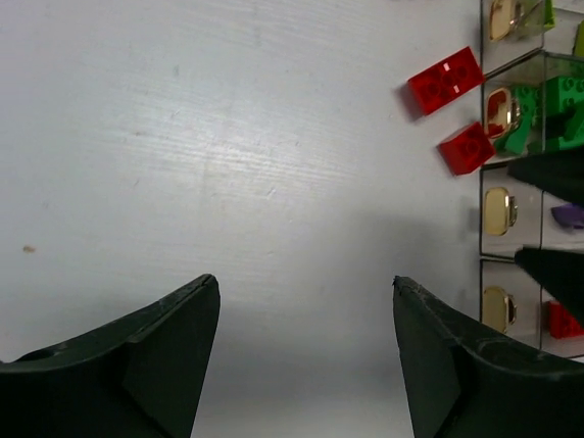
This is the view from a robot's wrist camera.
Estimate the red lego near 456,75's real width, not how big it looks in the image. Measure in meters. approx. 0.031 m
